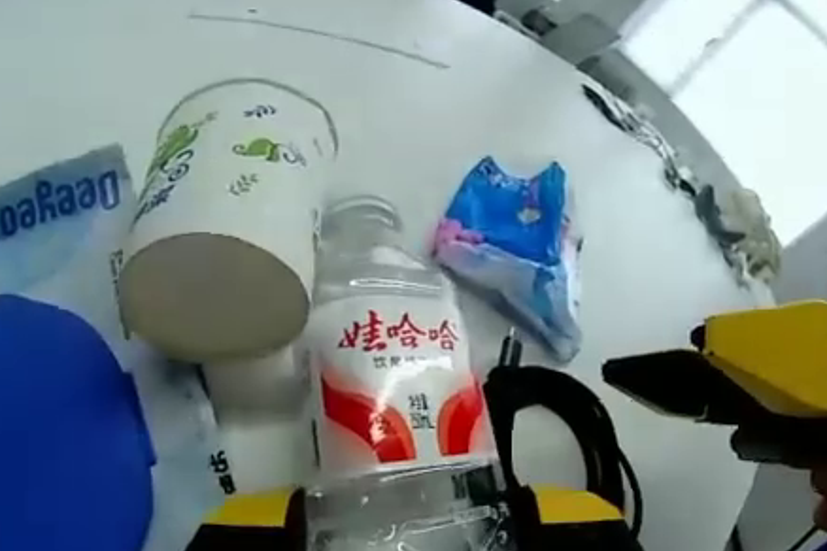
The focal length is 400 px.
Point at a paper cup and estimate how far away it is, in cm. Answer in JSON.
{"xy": [219, 253], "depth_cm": 8.5}
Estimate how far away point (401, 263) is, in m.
0.130
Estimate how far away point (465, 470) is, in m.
0.104
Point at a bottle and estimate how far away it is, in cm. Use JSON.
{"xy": [374, 384], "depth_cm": 10.3}
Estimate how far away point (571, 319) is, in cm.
21.6
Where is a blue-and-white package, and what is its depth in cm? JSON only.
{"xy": [508, 242], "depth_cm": 22.2}
